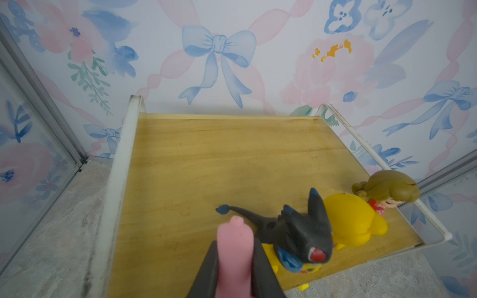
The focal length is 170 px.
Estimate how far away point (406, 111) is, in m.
0.423
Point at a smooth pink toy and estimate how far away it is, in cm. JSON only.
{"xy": [234, 232], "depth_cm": 8.2}
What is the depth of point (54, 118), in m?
0.424
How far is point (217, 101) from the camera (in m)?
0.412
